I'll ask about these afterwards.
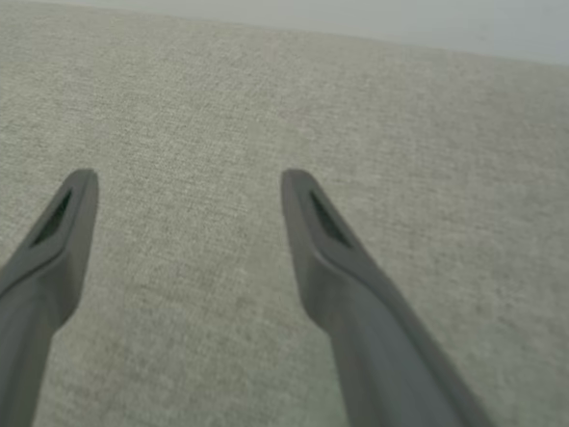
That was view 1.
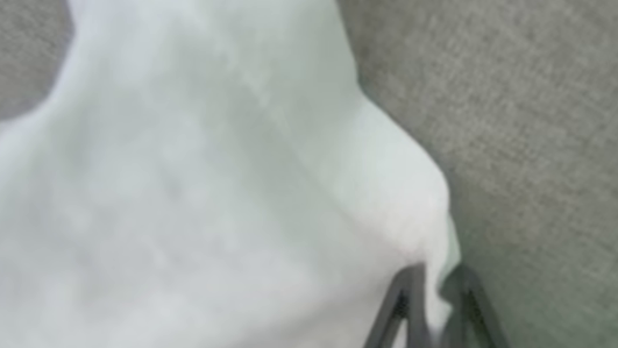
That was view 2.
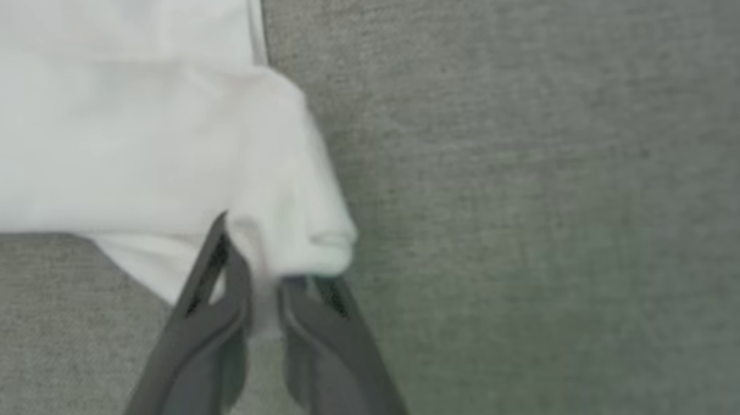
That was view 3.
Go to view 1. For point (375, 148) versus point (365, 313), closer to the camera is point (365, 313).
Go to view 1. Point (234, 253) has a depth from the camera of 0.143 m.
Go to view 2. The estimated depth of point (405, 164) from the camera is 0.092 m.
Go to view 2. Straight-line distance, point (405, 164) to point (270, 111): 0.024 m.
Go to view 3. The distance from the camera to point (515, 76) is 0.126 m.
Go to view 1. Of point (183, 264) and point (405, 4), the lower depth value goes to point (183, 264).
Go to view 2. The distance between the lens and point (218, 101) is 0.099 m.
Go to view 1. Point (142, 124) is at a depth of 0.185 m.
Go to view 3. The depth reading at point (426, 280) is 0.131 m.
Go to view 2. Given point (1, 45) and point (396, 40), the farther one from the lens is point (1, 45).
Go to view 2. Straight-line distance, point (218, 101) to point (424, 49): 0.034 m.
